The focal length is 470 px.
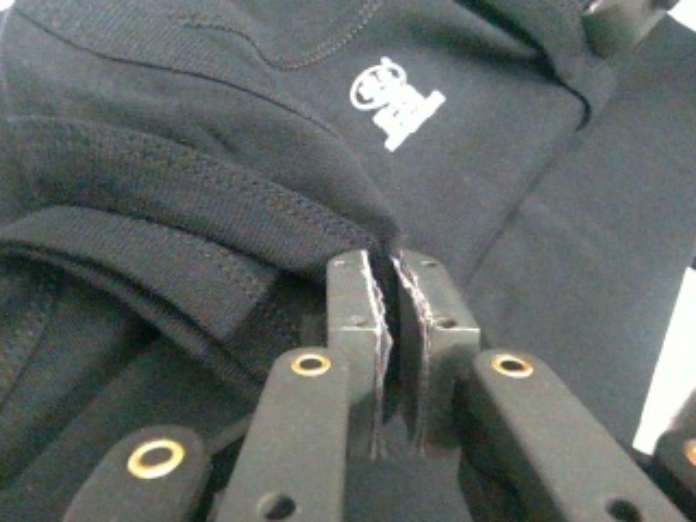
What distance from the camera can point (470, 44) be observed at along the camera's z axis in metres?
0.169

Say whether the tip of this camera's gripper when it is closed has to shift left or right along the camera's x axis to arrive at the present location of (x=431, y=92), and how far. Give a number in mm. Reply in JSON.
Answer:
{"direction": "right", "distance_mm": 21}

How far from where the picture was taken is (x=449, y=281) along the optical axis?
0.313 ft

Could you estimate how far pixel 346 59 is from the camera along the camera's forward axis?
0.492ft

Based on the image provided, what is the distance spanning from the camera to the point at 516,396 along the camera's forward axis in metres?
0.062

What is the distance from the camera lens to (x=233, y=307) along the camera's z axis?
0.095 m

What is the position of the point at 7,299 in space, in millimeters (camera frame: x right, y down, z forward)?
(-65, 7, 88)

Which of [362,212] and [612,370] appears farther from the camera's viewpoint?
[612,370]

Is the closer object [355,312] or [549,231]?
[355,312]

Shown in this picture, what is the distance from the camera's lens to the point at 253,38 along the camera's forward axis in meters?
0.144

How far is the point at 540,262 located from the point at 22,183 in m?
0.148

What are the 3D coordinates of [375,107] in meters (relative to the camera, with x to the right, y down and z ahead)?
(0.009, -0.049, 0.150)

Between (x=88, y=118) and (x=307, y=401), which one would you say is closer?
(x=307, y=401)

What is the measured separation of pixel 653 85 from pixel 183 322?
0.238 metres

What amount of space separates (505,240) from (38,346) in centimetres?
13.7

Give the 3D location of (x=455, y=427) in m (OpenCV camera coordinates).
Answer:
(0.019, 0.029, 0.082)

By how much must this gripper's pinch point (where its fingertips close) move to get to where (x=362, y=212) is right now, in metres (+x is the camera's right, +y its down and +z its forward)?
(-0.004, -0.020, 0.006)

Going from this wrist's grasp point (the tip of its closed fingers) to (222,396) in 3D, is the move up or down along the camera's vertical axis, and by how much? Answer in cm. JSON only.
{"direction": "down", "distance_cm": 2.0}

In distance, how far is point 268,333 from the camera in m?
0.096

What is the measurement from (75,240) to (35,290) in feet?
0.043

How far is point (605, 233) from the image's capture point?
175 millimetres

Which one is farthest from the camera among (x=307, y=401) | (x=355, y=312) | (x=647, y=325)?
(x=647, y=325)

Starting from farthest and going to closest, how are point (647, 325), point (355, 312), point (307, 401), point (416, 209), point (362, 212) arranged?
1. point (647, 325)
2. point (416, 209)
3. point (362, 212)
4. point (355, 312)
5. point (307, 401)

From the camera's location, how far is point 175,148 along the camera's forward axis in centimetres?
9.7

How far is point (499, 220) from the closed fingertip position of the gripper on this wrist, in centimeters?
6.7

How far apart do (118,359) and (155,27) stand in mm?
89

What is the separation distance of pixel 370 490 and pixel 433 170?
10.1 centimetres
